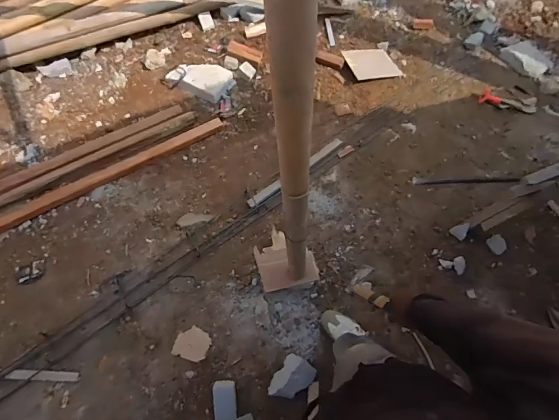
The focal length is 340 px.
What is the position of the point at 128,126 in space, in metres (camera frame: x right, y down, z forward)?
(-0.825, -0.453, 1.863)

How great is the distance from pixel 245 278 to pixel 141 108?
1.138 meters

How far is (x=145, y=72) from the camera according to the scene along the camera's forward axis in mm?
2009

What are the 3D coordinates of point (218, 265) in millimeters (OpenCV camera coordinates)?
(-275, 248, 1537)

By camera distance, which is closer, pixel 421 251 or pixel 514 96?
pixel 421 251

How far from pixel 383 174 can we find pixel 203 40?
1428 mm

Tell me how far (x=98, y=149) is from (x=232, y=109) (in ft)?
2.477

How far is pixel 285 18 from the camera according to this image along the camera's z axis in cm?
40.7

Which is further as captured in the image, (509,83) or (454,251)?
(509,83)

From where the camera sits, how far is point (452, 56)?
87.20 inches

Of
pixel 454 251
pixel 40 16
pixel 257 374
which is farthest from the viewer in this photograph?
pixel 40 16

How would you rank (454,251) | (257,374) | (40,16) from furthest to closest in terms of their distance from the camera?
(40,16), (454,251), (257,374)

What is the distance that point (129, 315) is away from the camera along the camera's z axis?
4.734 feet

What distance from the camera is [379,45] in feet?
7.082

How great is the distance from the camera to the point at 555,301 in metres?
1.437

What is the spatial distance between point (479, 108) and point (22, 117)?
8.450ft

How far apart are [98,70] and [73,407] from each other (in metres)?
1.778

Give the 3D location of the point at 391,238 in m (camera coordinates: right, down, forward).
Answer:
(0.511, 0.129, 1.561)

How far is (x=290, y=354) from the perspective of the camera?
1.334 metres

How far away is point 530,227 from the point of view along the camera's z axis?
155.9 centimetres

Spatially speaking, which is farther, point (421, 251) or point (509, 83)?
point (509, 83)

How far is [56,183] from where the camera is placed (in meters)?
1.781

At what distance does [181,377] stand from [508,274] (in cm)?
140.3
